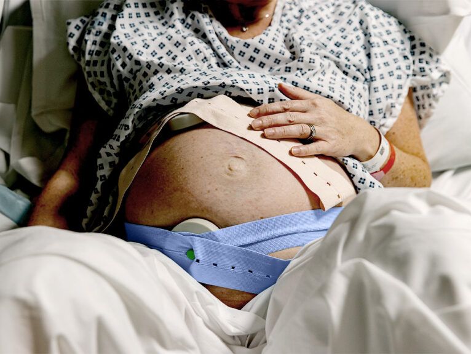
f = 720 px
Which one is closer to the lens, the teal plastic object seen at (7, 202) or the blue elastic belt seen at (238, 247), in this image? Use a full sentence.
When the teal plastic object seen at (7, 202) and the blue elastic belt seen at (238, 247) are compared by distance to the camera, the closer is the blue elastic belt.

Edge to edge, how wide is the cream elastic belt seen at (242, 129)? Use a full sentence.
A gripper closing on the cream elastic belt seen at (242, 129) needs an opening of about 5.3 centimeters.

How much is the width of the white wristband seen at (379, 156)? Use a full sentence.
The estimated width of the white wristband seen at (379, 156) is 2.2 centimeters.

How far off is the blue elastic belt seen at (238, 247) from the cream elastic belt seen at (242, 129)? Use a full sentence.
Taking depth into account, the cream elastic belt seen at (242, 129) and the blue elastic belt seen at (238, 247) are 18.6 centimeters apart.

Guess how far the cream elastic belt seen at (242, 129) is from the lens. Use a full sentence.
From where the picture was taken, the cream elastic belt seen at (242, 129) is about 106.4 centimeters away.

